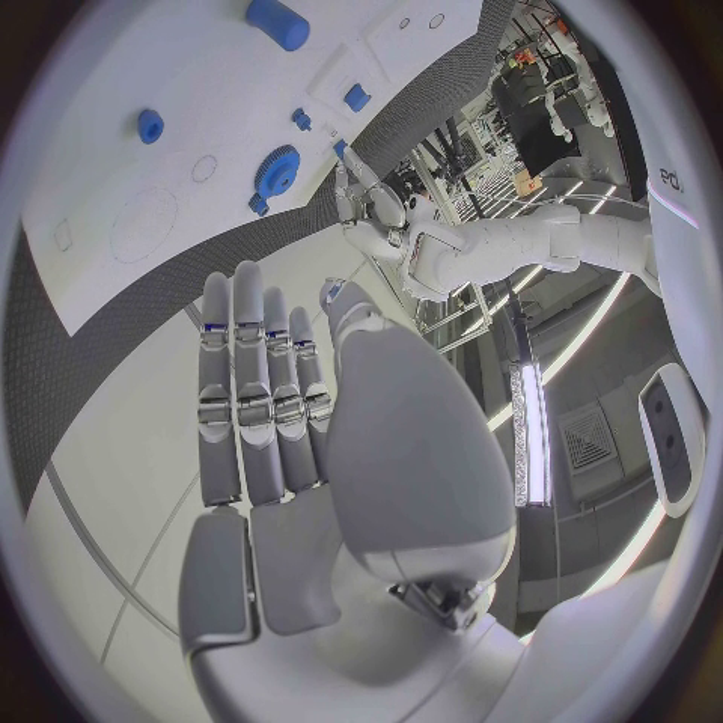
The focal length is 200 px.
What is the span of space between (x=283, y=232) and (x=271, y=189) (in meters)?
0.215

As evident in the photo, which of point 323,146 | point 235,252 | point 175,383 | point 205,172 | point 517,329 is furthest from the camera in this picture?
point 175,383

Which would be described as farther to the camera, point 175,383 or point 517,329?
point 175,383

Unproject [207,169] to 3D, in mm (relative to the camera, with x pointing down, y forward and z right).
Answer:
(-134, 119, -129)

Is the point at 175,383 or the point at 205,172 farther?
the point at 175,383

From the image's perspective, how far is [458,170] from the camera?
1.772 feet

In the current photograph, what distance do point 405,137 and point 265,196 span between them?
41.5 centimetres

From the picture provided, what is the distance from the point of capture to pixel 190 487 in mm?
763

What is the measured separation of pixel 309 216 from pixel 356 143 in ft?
0.632

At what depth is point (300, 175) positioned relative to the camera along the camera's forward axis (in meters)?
0.254

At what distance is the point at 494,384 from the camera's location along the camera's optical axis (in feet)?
6.419

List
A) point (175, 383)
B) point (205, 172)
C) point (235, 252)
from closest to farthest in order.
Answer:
point (205, 172)
point (235, 252)
point (175, 383)

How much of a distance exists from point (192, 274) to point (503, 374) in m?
2.570

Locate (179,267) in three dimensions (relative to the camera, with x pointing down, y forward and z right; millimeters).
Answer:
(-93, 186, -216)

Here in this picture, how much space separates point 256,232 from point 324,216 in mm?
288

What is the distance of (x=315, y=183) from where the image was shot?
12.30 inches

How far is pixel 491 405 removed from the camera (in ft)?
6.199

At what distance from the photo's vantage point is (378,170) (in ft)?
1.627

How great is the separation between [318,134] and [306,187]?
113 millimetres

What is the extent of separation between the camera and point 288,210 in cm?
32.3

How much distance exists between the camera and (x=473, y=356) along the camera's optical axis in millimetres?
2238

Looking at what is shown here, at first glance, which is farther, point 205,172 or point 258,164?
point 258,164

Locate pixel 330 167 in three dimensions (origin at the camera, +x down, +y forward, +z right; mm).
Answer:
(-275, 298, -43)
